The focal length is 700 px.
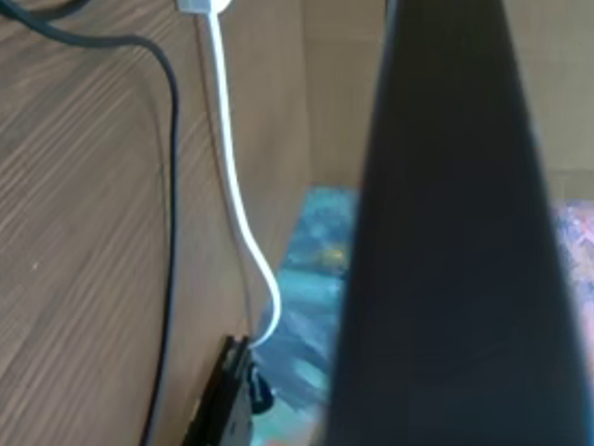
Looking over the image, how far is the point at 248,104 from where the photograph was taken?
681 mm

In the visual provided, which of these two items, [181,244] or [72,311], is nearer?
[72,311]

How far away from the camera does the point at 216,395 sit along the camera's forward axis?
1.939 ft

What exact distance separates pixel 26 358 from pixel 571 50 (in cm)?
75.1

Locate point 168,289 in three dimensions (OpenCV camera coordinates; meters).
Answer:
(-0.084, 0.046, 0.507)

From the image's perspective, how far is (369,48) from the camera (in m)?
0.913

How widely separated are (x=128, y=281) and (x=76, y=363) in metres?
0.068

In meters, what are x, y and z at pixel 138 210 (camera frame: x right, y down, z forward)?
(-0.092, -0.008, 0.452)

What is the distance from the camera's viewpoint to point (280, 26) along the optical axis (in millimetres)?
796

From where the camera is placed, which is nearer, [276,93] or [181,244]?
[181,244]

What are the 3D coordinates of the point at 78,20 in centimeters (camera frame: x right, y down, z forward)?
(-10.5, -10.0, 37.5)

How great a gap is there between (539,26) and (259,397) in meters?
0.565

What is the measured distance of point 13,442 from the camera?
0.337 meters

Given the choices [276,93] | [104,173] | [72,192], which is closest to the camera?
[72,192]

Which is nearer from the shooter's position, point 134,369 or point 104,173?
point 104,173

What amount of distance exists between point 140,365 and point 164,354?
0.114ft

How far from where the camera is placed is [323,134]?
3.242 feet

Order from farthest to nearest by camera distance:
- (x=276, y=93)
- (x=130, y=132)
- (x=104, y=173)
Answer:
(x=276, y=93)
(x=130, y=132)
(x=104, y=173)

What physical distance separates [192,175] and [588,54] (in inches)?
22.79

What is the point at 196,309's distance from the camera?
563mm

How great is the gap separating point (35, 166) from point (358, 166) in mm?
694

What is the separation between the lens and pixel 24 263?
0.340m

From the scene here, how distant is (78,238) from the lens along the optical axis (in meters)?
0.385
